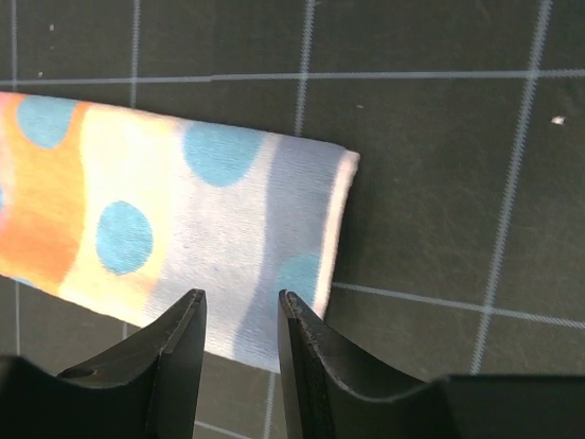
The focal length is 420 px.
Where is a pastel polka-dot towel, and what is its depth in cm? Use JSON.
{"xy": [114, 209], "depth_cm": 25.7}
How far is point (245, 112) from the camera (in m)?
0.233
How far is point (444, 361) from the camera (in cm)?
21.1
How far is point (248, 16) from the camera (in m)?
0.225
